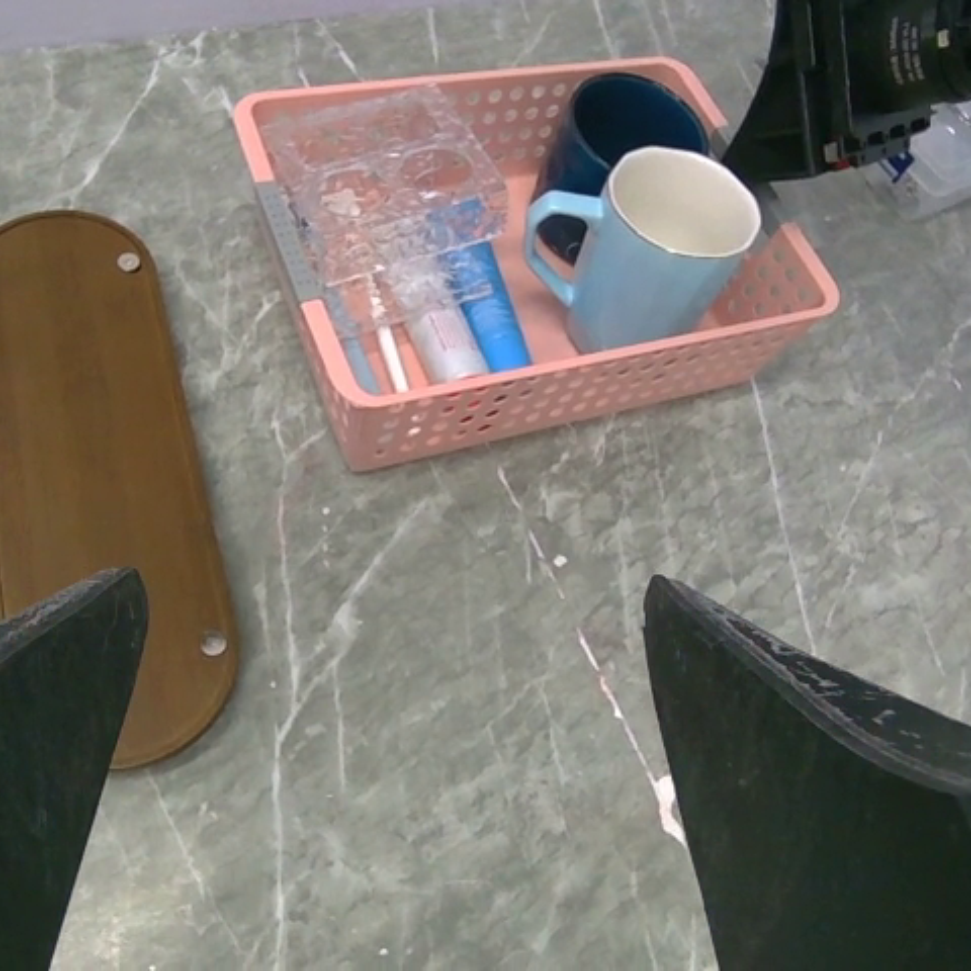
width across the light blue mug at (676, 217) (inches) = 4.6
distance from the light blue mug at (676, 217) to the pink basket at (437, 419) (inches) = 7.2
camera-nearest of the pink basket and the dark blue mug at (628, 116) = pink basket
